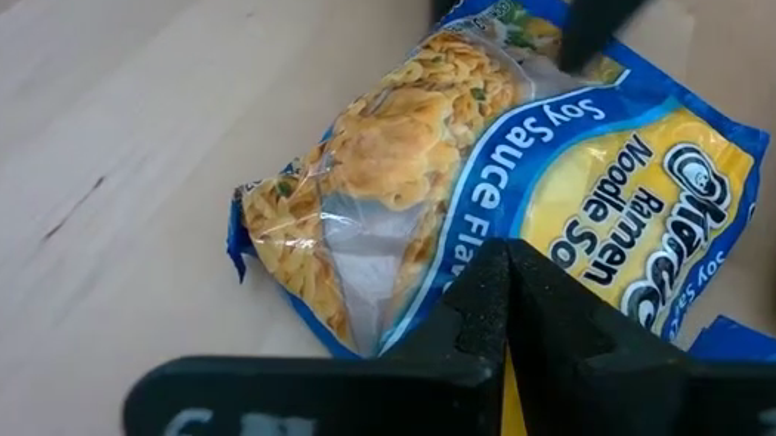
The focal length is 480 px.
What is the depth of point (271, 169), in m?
0.127
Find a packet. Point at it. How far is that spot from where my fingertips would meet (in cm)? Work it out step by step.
Where the fingertips would meet: pixel (501, 259), depth ~ 11.0 cm
Packet: pixel (591, 164), depth ~ 12.6 cm
Ahead = object depth - fingertip depth = 12.6 - 11.0 = 1.6 cm
Right of the fingertips ~ 2.5 cm
Down from the fingertips ~ -2.2 cm
Straight-line distance = sqrt(ahead**2 + right**2 + down**2) = sqrt(1.6**2 + 2.5**2 + (-2.2)**2) = 3.7 cm
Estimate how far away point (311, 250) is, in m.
0.113
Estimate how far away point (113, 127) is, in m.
0.126
